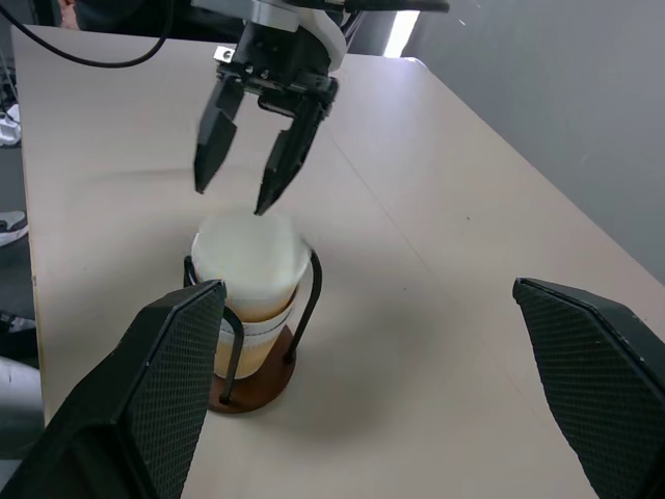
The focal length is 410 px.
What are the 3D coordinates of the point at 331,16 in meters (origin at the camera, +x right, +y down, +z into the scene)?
(0.002, -0.130, 0.227)

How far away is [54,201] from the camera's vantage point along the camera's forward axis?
1.339 ft

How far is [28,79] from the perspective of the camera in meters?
0.521

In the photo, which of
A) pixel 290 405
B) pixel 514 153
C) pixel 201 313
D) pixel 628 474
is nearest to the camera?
pixel 628 474

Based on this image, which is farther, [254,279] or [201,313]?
[254,279]

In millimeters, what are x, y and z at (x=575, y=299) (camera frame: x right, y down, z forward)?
(49, 10, 80)

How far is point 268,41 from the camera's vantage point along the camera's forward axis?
23.5 cm

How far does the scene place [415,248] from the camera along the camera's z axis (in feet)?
1.642

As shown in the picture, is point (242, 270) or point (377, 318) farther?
point (377, 318)

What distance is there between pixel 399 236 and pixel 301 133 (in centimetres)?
28.1

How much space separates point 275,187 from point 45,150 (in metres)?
0.352

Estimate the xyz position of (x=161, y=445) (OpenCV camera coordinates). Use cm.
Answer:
(-2.7, 3.2, 6.6)

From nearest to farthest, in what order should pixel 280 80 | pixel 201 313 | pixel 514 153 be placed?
pixel 201 313 < pixel 280 80 < pixel 514 153

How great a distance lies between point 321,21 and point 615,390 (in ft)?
0.724

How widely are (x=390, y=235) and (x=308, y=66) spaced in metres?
0.291

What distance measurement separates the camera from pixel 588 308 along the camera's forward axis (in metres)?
0.077

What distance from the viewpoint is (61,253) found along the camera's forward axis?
37.0cm

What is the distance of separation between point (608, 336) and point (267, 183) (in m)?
0.213

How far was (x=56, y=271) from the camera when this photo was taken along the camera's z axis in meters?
0.357

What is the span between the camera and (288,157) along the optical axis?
0.253 m

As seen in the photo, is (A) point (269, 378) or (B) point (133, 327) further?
(A) point (269, 378)

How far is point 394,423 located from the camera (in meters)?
0.342
